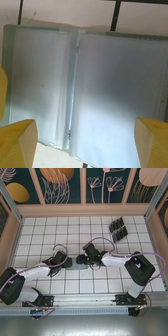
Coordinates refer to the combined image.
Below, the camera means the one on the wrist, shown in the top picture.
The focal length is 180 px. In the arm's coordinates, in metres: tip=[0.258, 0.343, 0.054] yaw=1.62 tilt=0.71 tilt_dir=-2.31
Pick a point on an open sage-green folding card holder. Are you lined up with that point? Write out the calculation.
Open sage-green folding card holder: pixel (94, 87)
Where the gripper would land if it went straight down: (113, 110)
Gap right in the image ≈ -0.015 m
Gap up in the image ≈ 0.016 m
Image right, in the arm's axes = (cos(yaw), sin(yaw)) = (cos(1.62), sin(1.62)) = (-0.049, 0.999)
Image up, in the arm's axes = (-sin(yaw), cos(yaw)) = (-0.999, -0.049)
Move = gap right × image right + gap up × image up = -0.015 × (-0.049, 0.999) + 0.016 × (-0.999, -0.049) = (-0.015, -0.016) m
Target = tip + move = (0.258, 0.343) + (-0.015, -0.016) = (0.243, 0.327) m
Distance to move = √((-0.015)² + (-0.016)²) = 0.022 m
Lined up (within 0.02 m)? 0.022 ≥ 0.02, so no
